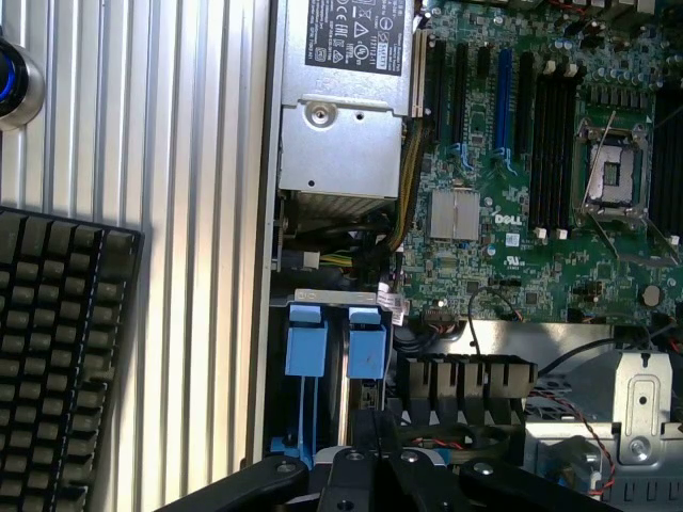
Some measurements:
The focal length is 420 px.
The motherboard at x=534, y=213 is how far from the black keyboard at x=53, y=353? Answer: around 16.3 inches
Tell me how far into the scene the black keyboard at x=53, y=353 sits, measured from the camera. Answer: around 12.6 inches
What's the distance to the surface at x=115, y=333 from the camera position? Answer: around 13.2 inches
Give me the range from the camera to the motherboard at x=534, y=213. Answer: around 14.8 inches
So how far away from us is the surface at x=432, y=322 in this picture? Answer: around 14.4 inches
